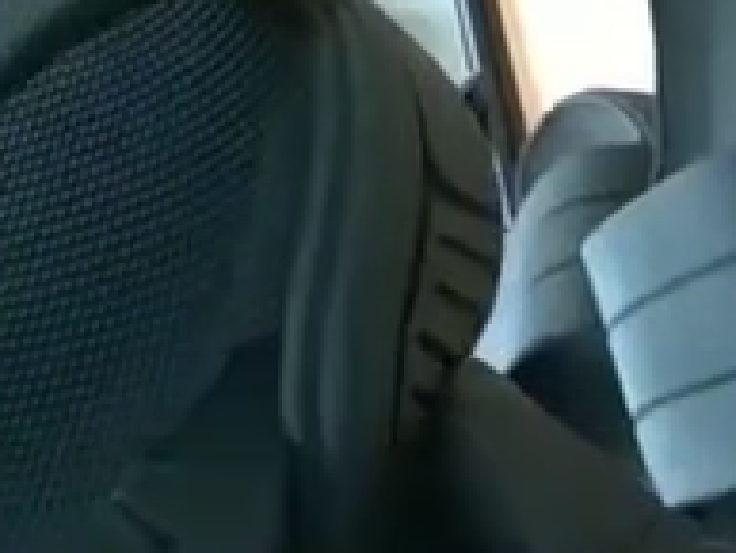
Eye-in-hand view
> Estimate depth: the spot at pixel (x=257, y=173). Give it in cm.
I'd estimate 10.6 centimetres.
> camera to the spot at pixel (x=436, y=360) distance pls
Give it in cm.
It's 10.0 centimetres away.
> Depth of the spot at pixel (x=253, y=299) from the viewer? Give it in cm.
10.5 centimetres, roughly.
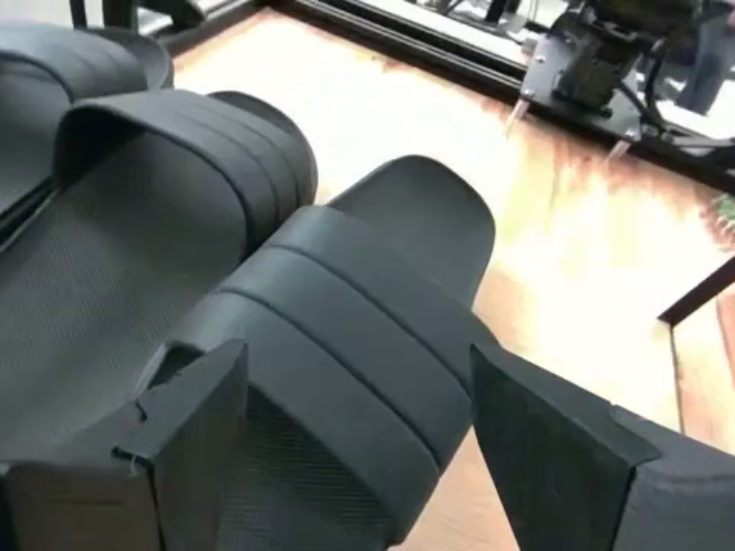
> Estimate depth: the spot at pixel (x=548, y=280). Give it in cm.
I'd estimate 37.5 centimetres.
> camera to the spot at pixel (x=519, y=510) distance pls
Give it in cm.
It's 8.6 centimetres away.
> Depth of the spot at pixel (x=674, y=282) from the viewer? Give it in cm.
41.7 centimetres, roughly.
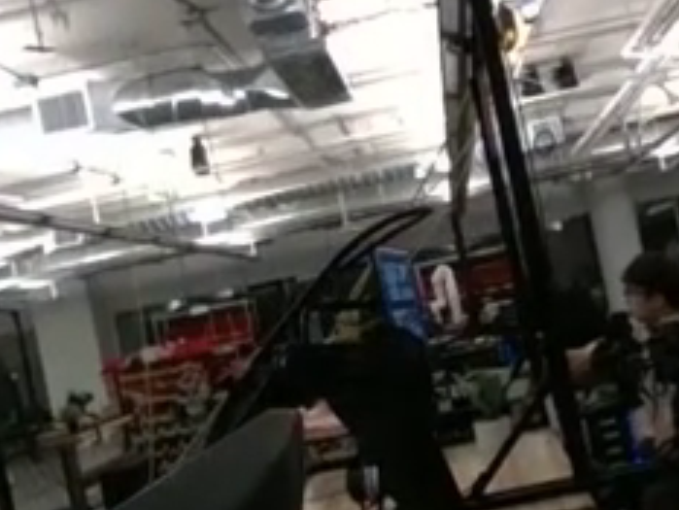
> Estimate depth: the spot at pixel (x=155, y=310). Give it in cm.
I'd estimate 611.7 centimetres.
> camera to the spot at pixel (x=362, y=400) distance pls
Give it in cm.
It's 65.4 centimetres away.
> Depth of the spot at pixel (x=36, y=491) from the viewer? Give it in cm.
585.2 centimetres, roughly.
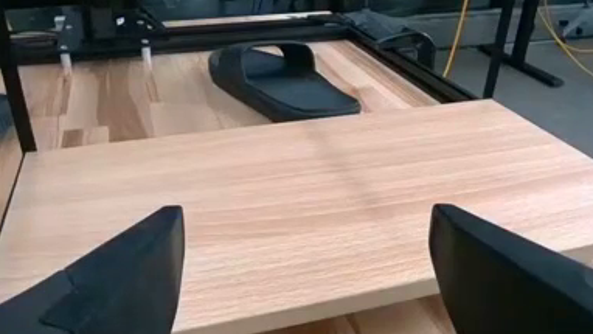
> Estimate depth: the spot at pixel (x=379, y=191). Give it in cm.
I'd estimate 34.2 centimetres.
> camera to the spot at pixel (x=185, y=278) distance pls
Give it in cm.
It's 26.4 centimetres away.
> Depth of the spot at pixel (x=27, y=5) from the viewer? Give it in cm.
88.3 centimetres, roughly.
